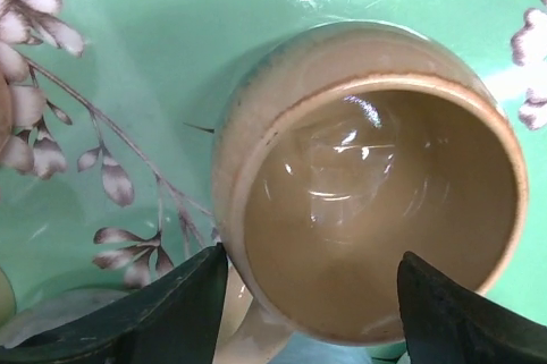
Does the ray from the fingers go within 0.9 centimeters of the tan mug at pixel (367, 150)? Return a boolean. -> False
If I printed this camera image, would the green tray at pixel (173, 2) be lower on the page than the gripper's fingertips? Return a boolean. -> False.
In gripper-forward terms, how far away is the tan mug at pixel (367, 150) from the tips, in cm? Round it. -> It's 5 centimeters.
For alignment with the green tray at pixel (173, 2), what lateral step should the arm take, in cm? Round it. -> About 5 centimeters to the left.
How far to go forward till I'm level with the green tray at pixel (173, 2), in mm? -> Still 89 millimeters.
